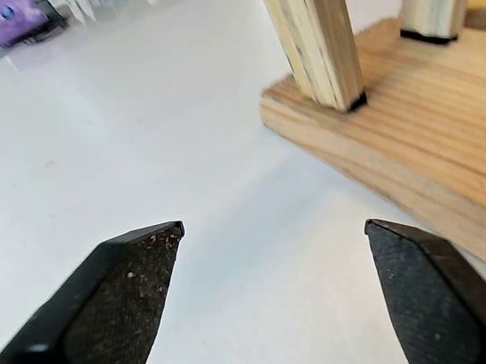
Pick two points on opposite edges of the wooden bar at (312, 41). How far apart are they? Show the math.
True size ~ 3.5 cm
Edge pixels: (286, 51), (351, 27)
Size in the image = sqrt((351 - 286)**2 + (51 - 27)**2) = 69 px
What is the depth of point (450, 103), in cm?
14.6
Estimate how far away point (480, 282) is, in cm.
5.7
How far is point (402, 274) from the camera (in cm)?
7.3
